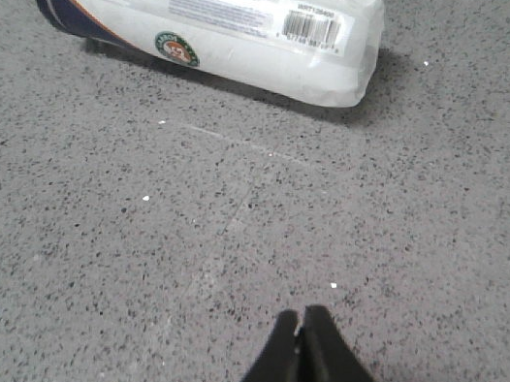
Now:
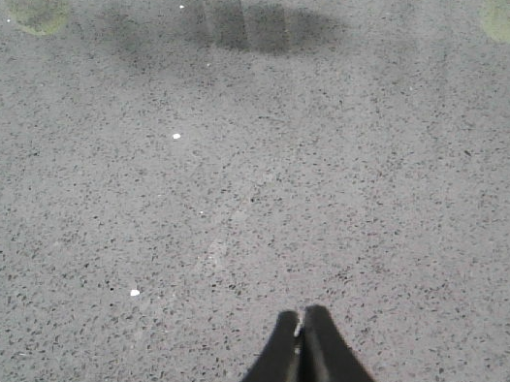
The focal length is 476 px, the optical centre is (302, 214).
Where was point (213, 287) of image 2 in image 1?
[211, 312]
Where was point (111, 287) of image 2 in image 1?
[101, 311]
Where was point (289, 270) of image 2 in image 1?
[292, 292]
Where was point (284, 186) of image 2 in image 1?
[285, 189]
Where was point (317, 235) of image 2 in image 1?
[322, 250]
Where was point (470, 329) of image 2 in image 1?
[484, 363]
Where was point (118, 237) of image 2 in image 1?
[104, 250]
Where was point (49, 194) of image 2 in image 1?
[23, 195]
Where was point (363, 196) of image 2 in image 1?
[371, 202]
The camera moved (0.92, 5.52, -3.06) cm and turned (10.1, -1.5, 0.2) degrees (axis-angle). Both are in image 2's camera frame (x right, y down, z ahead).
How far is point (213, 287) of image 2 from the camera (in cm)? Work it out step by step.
Same point in image 1: (211, 312)
Lens distortion: small
With the camera's turn undone = (211, 312) rotated by (-10.1, 1.5, -0.2) degrees = (220, 403)
Parallax in y = 403 - 287 = 116 px
Pixels from centre = 403 - 214 = 189 px
Depth = (focal length * move down - pixels from centre * move ahead) / parallax = (476 * 5.52 - 189 * (-3.06)) / 116 = (2627.52 - (-578.34)) / 116 = 3205.86 / 116 = 27.6 cm
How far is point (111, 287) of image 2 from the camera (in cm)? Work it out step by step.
Same point in image 1: (101, 311)
Lens distortion: small
With the camera's turn undone = (101, 311) rotated by (-10.1, 1.5, -0.2) degrees = (106, 402)
Parallax in y = 402 - 287 = 115 px
Pixels from centre = 402 - 214 = 188 px
Depth = (focal length * move down - pixels from centre * move ahead) / parallax = (476 * 5.52 - 188 * (-3.06)) / 115 = (2627.52 - (-575.28)) / 115 = 3202.8 / 115 = 27.9 cm
